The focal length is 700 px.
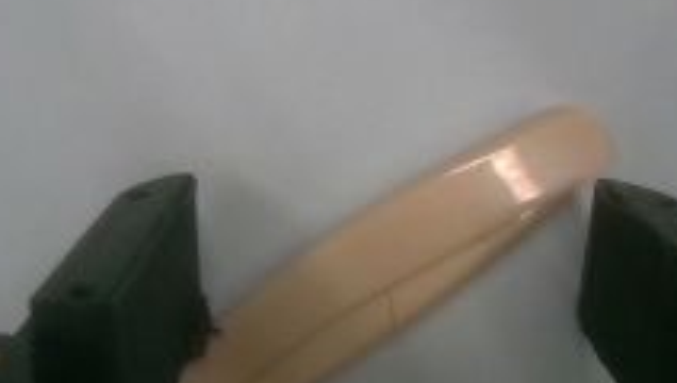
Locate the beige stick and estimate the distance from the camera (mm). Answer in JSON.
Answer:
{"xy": [403, 260], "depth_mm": 100}

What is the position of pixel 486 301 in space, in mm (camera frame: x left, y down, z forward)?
(-23, 17, 107)

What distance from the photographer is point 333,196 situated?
108 mm

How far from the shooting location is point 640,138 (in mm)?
109

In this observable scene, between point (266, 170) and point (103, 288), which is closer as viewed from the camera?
point (103, 288)

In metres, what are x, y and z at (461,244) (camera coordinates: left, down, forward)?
(-0.018, 0.008, 0.100)

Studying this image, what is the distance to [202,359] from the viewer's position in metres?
0.101

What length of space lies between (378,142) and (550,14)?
34mm

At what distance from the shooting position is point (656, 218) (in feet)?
0.258

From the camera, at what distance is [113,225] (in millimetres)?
77

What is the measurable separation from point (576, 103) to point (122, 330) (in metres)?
0.078

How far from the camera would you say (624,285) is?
0.082 meters

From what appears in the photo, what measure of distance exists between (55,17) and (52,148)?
21mm

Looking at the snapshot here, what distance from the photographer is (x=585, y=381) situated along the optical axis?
107mm

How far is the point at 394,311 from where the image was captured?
10.1 centimetres

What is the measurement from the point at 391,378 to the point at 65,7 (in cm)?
7.8

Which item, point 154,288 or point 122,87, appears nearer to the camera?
point 154,288
